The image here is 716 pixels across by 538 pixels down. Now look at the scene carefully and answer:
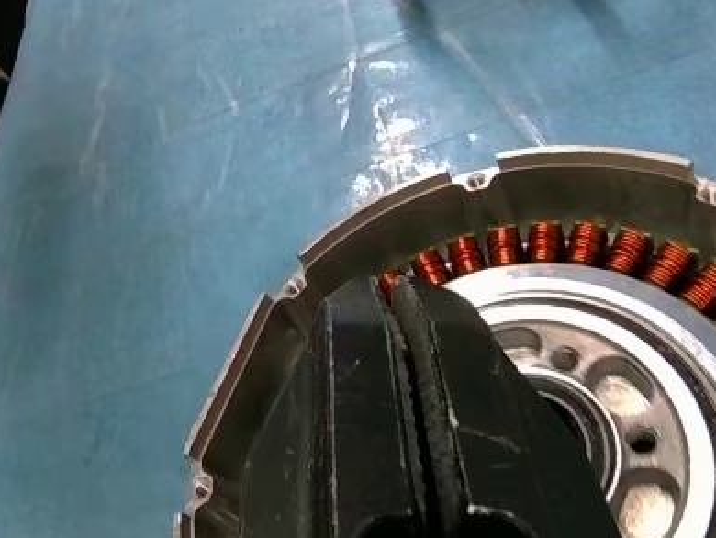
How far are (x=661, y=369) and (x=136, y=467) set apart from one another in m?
0.094

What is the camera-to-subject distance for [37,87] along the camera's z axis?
0.227m

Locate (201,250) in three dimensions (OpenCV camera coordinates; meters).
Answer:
(-0.036, -0.004, 0.163)

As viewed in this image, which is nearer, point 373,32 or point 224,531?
point 224,531

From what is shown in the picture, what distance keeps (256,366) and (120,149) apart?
0.103 metres

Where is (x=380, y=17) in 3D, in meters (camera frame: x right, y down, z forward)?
(0.006, -0.069, 0.195)

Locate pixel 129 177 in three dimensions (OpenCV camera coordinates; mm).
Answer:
(-60, -24, 186)

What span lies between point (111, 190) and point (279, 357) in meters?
0.089

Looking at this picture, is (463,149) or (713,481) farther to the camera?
(463,149)

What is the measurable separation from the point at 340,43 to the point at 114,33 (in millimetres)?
86

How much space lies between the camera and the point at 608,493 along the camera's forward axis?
9.3cm

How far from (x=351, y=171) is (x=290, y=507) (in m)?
0.113

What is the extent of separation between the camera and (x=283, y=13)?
0.208 meters

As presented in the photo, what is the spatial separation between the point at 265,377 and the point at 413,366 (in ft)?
0.167

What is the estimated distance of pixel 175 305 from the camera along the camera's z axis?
0.156 metres

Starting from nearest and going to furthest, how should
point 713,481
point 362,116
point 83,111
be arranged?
point 713,481 → point 362,116 → point 83,111

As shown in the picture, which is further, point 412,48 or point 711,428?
point 412,48

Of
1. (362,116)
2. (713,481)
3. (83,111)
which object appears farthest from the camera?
(83,111)

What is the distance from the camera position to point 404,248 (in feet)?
0.417

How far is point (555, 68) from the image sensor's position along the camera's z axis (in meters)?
0.165

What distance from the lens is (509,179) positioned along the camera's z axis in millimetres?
120

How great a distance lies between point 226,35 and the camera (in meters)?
0.210

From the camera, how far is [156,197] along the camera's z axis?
0.178 metres
